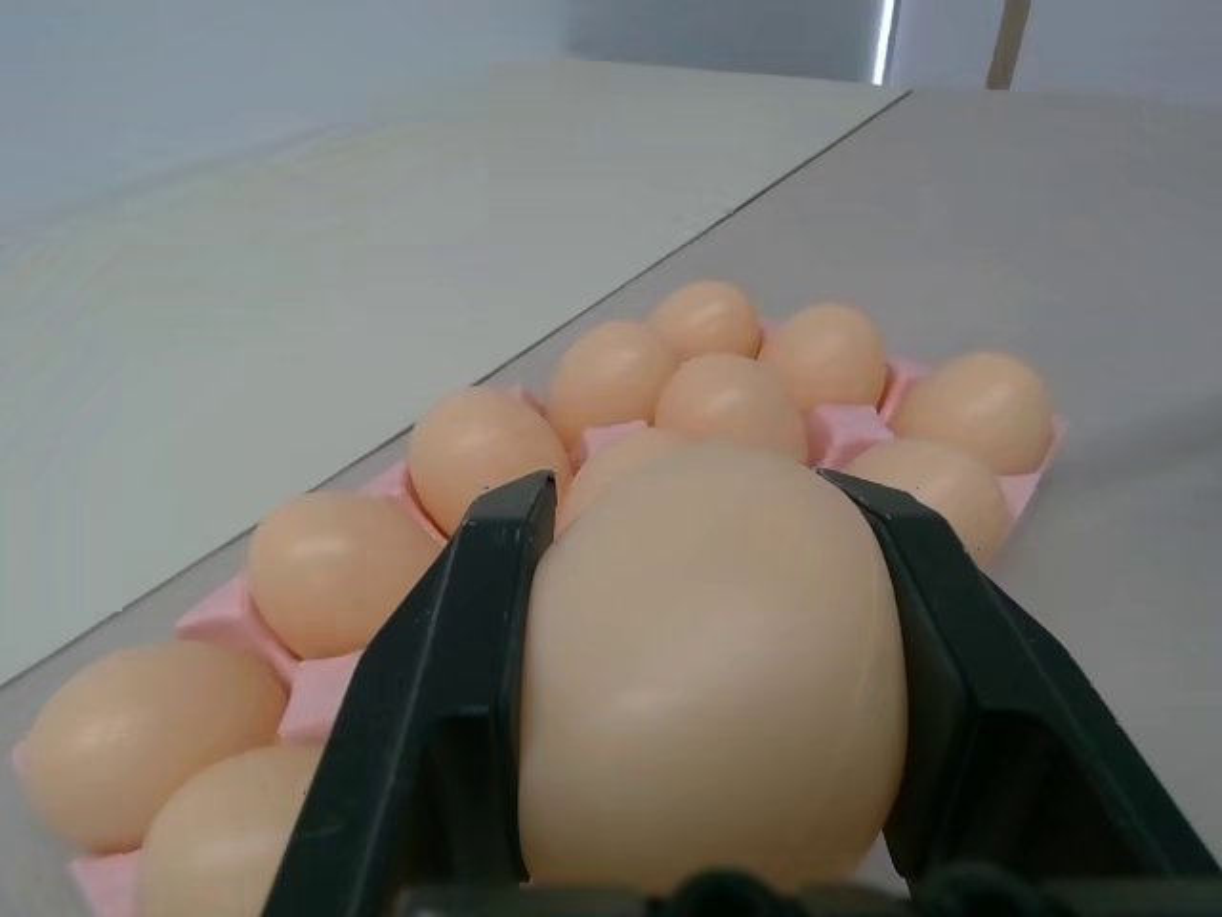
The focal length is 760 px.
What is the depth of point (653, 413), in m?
0.206
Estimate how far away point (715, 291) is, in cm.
25.2
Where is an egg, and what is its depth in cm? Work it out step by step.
Pixel: (705, 669)
Edges: (527, 666), (904, 666)
Size in pixels = 904 - 527 = 377 px
True size ≈ 3.3 cm
Depth = focal length · true size / size in pixels = 760 · 3.3 / 377 = 6.7 cm
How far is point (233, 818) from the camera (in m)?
0.115
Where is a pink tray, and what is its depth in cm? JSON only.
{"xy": [239, 621], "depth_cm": 16.2}
